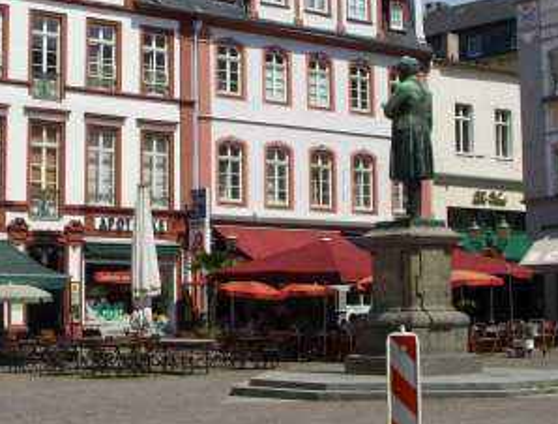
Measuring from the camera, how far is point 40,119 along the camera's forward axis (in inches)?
1583

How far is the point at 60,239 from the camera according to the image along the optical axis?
40419mm

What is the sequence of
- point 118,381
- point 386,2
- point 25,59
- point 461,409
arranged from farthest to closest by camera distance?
point 386,2 > point 25,59 > point 118,381 > point 461,409

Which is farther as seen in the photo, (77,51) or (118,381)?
(77,51)

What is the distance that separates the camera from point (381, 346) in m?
22.7

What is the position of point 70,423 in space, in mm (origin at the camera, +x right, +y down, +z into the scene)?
(-2637, 2658, 18563)

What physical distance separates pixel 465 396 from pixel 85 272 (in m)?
21.7

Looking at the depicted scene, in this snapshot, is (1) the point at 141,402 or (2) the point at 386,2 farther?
(2) the point at 386,2

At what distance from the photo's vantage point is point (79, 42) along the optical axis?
135ft

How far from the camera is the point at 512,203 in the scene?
5456 centimetres

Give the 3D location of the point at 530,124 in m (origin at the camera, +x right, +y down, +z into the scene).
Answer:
(8.15, -2.84, 47.99)

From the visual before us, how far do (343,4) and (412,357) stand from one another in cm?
3638

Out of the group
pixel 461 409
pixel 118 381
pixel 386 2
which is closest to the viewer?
pixel 461 409

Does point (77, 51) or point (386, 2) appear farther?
point (386, 2)

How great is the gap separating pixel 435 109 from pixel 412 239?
30.1 m

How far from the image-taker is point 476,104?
53953 millimetres

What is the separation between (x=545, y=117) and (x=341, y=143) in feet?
21.5

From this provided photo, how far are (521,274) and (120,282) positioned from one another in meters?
11.1

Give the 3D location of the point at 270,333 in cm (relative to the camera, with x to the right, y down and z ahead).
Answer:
(-20, 279, 3415)

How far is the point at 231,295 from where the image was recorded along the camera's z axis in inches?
1628

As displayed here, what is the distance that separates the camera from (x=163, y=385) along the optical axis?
1010 inches

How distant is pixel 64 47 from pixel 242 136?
22.2 ft

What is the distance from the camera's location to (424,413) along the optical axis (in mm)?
18554
